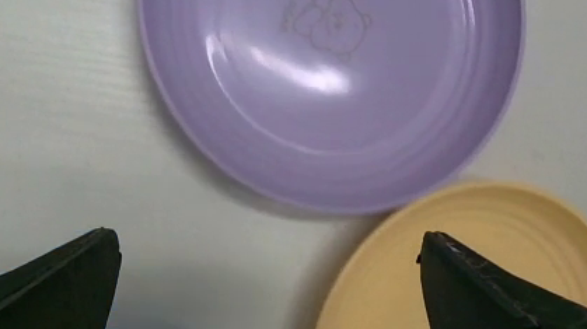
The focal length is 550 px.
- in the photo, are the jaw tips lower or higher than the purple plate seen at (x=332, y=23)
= lower
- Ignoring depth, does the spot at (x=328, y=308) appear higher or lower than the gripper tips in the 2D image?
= lower
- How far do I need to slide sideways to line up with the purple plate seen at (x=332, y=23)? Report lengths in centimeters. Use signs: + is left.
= -2.8
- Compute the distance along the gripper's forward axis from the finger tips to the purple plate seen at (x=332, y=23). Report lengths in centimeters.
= 16.6
